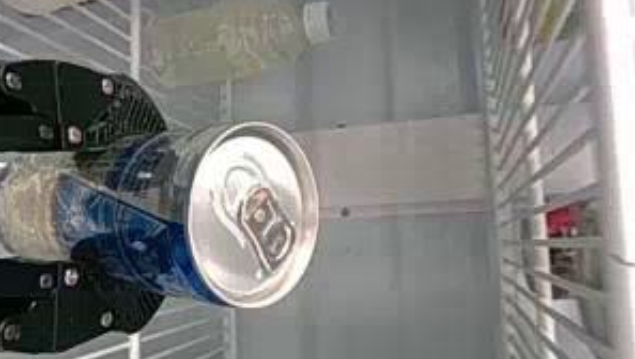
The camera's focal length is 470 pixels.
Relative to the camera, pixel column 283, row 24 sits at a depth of 36.4 cm.
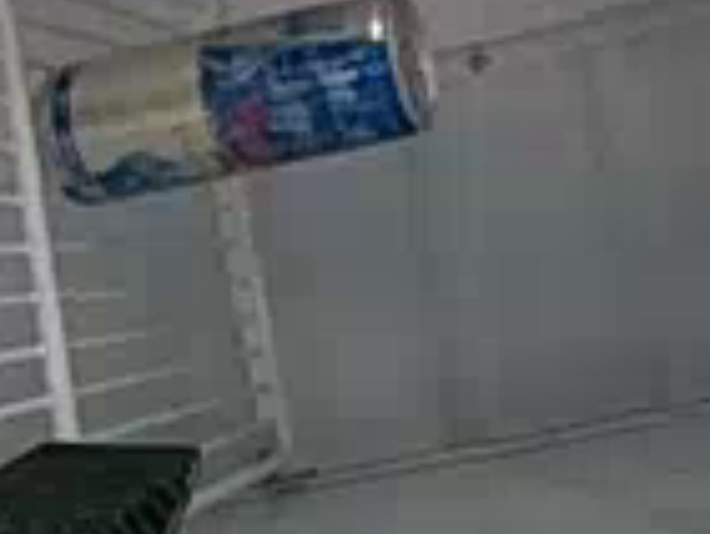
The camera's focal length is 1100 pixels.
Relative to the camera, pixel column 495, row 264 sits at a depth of 54.1 cm.
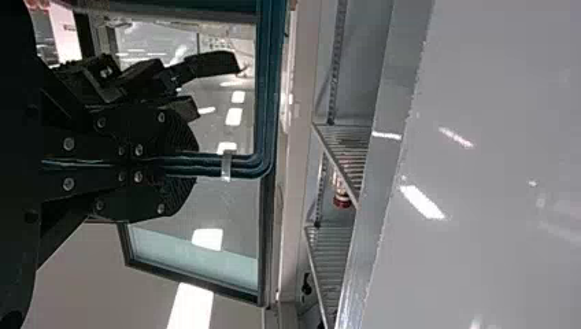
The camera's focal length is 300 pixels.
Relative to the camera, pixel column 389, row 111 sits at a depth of 17.0 cm.
